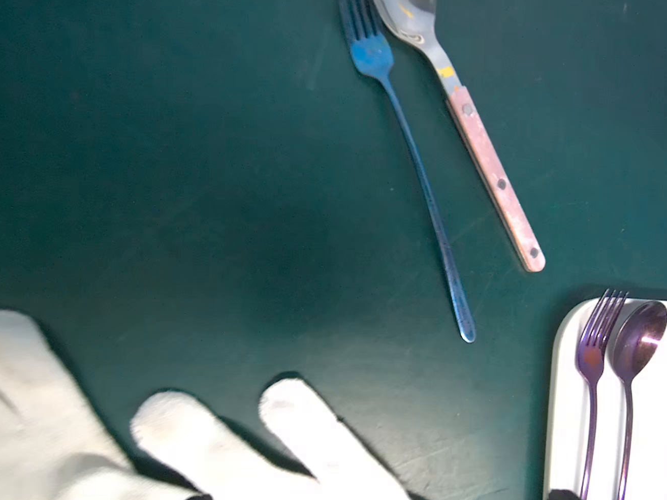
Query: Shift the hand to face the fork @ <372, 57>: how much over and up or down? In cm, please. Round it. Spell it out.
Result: Left: one centimetre, up: twelve centimetres.
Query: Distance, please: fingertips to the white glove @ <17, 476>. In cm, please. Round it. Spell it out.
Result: Nineteen centimetres.
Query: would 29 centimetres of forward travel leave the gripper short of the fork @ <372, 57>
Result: No.
